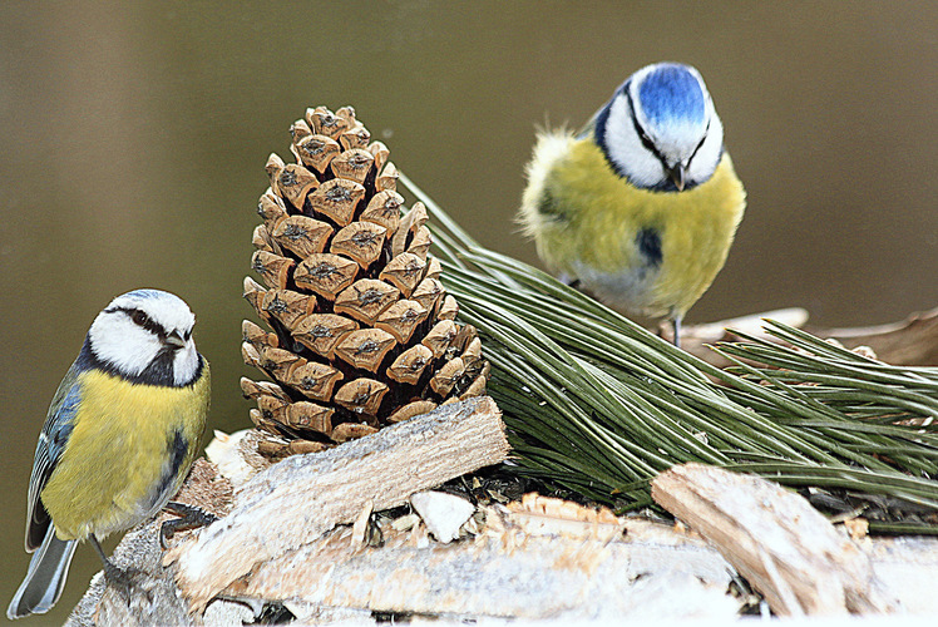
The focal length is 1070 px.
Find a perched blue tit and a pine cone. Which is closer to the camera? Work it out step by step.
Perched blue tit: pixel (114, 438), depth ≈ 37.6 cm
Pine cone: pixel (346, 297), depth ≈ 33.1 cm
Comparison: 33.1 < 37.6
Closer: pine cone
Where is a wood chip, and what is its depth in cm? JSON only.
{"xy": [334, 497], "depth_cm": 32.6}
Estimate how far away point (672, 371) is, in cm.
35.8
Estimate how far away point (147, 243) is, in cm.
52.9
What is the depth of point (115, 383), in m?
0.384
